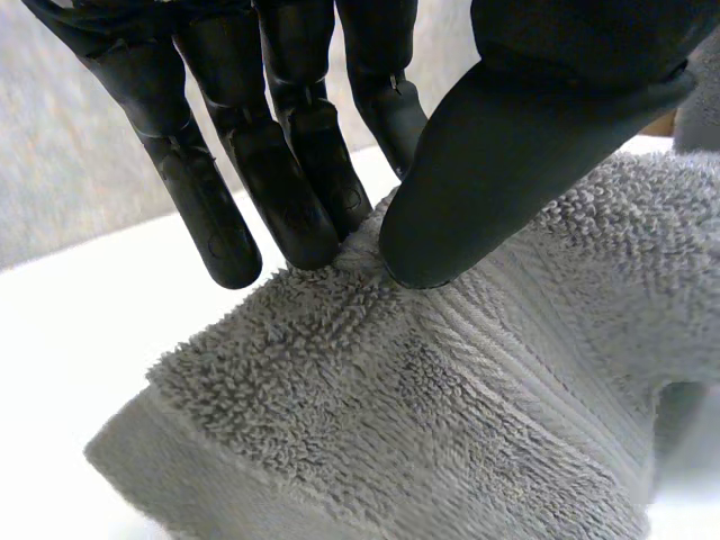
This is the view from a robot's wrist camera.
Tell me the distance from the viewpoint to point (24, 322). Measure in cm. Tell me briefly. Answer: The distance between the lens and point (24, 322) is 41.7 centimetres.
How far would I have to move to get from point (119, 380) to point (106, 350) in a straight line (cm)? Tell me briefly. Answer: The straight-line distance between point (119, 380) and point (106, 350) is 5.1 centimetres.
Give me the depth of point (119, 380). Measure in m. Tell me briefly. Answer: Point (119, 380) appears at a camera distance of 0.325 metres.
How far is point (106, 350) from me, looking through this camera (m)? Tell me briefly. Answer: Point (106, 350) appears at a camera distance of 0.362 metres.
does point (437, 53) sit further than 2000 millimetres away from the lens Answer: No
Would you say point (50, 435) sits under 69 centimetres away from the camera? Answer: Yes
